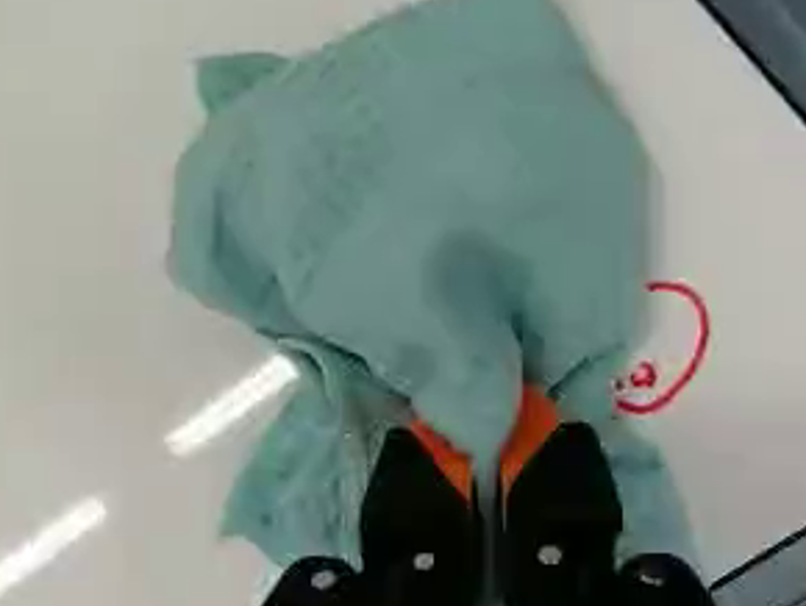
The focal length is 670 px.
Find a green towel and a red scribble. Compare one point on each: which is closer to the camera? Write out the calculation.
Green towel: pixel (409, 201), depth ≈ 17.3 cm
Red scribble: pixel (682, 290), depth ≈ 20.4 cm
Depths: 17.3 < 20.4
Closer to the camera: green towel
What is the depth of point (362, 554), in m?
0.13
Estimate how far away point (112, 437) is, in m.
0.26
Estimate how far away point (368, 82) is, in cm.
18.7
